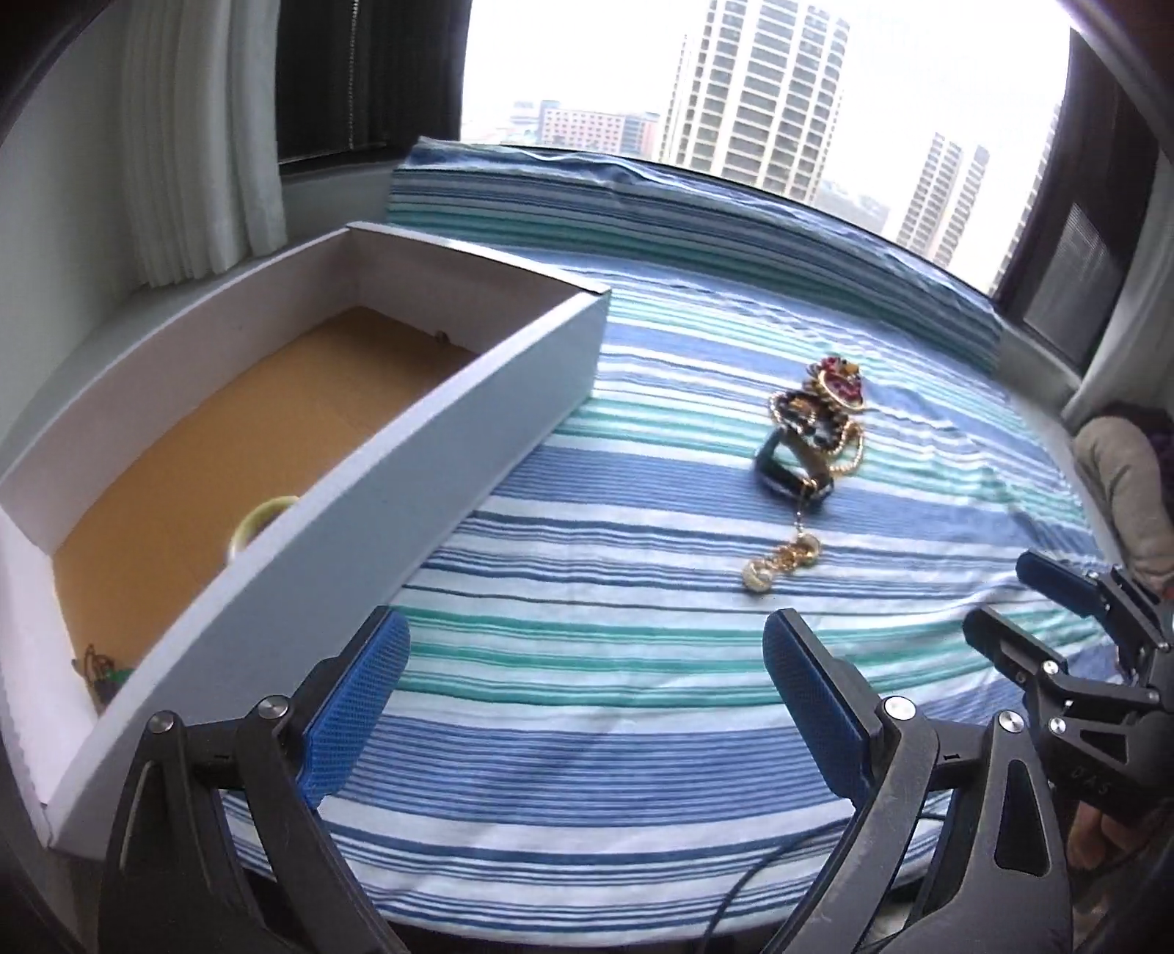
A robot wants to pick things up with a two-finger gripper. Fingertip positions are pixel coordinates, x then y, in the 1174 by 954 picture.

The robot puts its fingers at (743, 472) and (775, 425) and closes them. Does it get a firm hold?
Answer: No

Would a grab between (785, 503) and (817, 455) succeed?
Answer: Yes

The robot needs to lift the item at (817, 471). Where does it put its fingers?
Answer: [[761, 442], [834, 500]]

